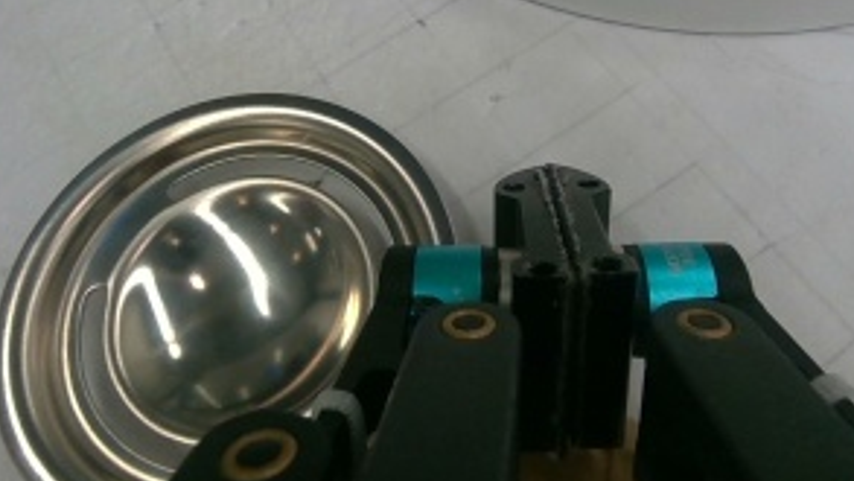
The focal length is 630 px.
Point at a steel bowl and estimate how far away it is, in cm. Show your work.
Location: (187, 301)
Edges: (10, 442), (381, 132)
Size in the image = sqrt((381 - 10)^2 + (442 - 132)^2) = 483 px
Physical size ≈ 7.5 cm
Distance from the camera = focal length * physical size / size in the image = 630 * 7.5 / 483 = 9.8 cm
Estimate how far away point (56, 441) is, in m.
0.10
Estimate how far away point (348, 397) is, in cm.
6.7
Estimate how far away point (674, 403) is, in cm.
6.4
